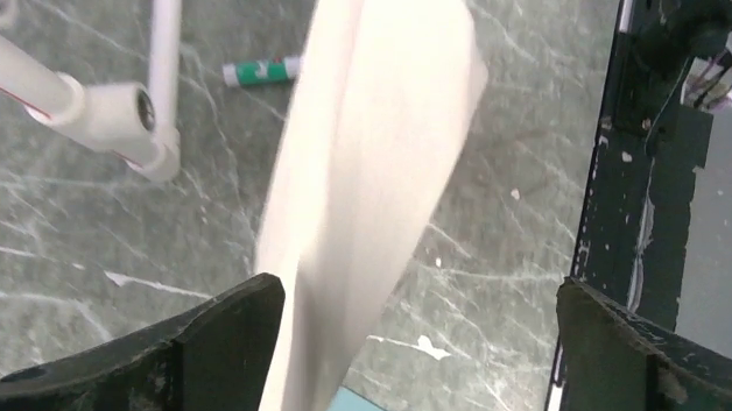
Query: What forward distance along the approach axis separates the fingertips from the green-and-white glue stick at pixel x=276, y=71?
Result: 34.9 centimeters ahead.
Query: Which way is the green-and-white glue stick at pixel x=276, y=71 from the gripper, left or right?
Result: Should be left.
